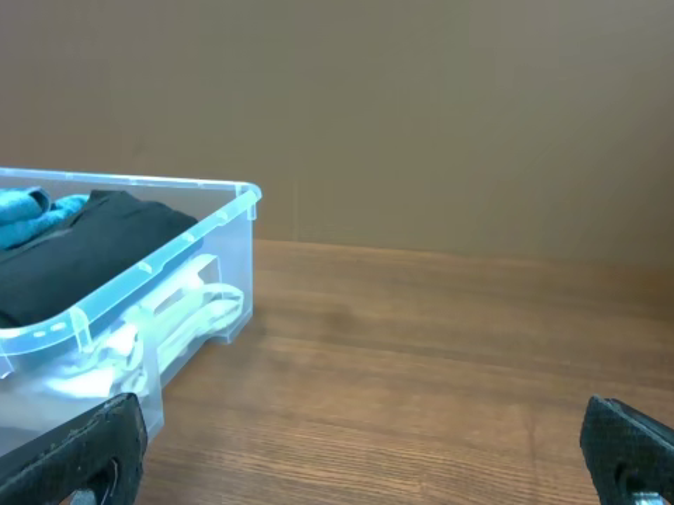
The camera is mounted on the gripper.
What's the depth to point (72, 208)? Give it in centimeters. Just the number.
47.5
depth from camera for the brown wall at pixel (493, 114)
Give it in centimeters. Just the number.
53.7
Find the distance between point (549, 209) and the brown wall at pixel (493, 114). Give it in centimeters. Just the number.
14.5
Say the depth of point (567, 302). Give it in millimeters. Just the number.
496
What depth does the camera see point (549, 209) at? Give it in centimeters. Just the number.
56.9
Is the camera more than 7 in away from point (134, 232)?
Yep.
